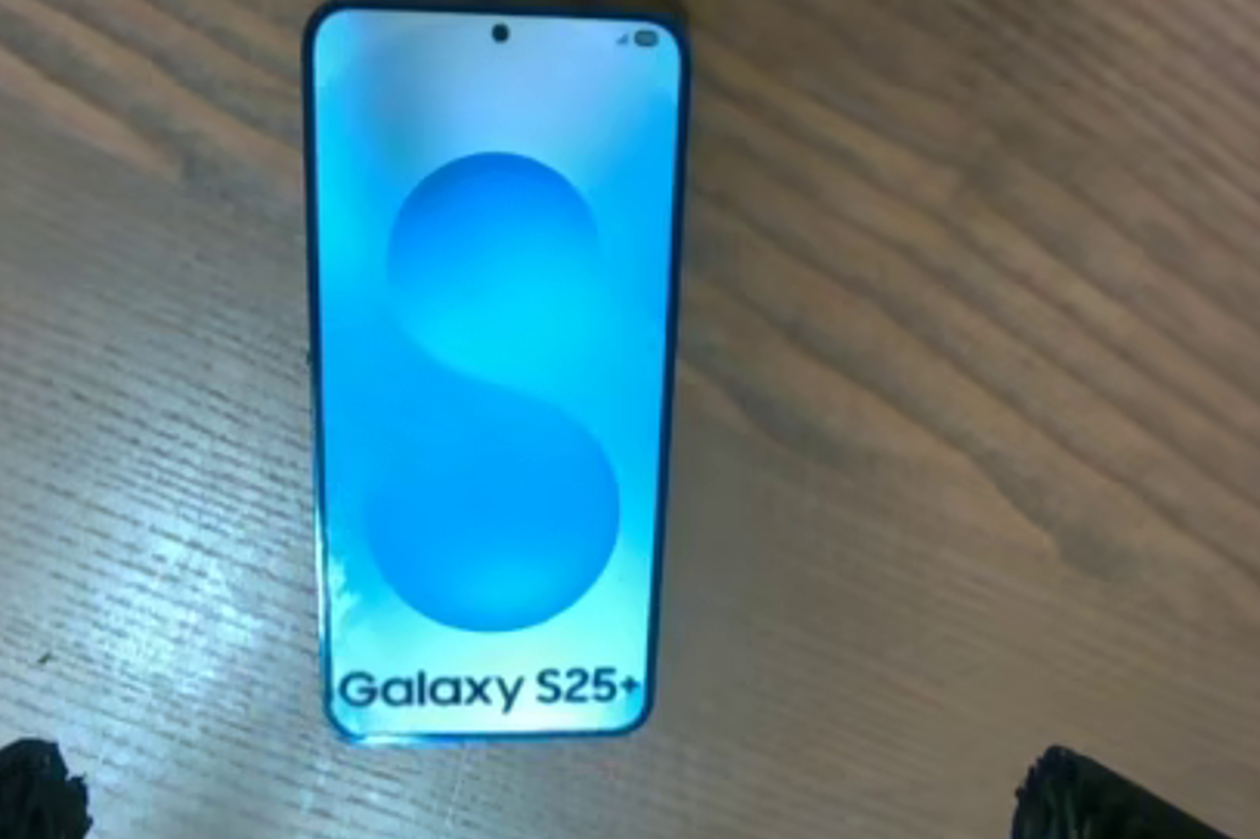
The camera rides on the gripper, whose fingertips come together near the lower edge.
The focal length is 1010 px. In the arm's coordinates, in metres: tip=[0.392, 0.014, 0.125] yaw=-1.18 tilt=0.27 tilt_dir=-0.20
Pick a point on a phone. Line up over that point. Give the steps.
Phone: at (496, 116)
Going straight down, the gripper lands at: (463, 471)
Gap right in the picture ≈ 0.007 m
Gap up in the picture ≈ 0.073 m
Picture right, in the arm's axes = (cos(yaw), sin(yaw)) = (cos(-1.18), sin(-1.18)) = (0.381, -0.925)
Picture up, in the arm's axes = (-sin(yaw), cos(yaw)) = (0.925, 0.381)
Move = gap right · picture right + gap up · picture up = 0.007 · (0.381, -0.925) + 0.073 · (0.925, 0.381) = (0.070, 0.021) m
New position = tip + move = (0.392, 0.014) + (0.070, 0.021) = (0.462, 0.035) m
Distance to move = √(0.070² + 0.021²) = 0.073 m
Already lined up (within 0.02 m)? 0.073 ≥ 0.02, so no
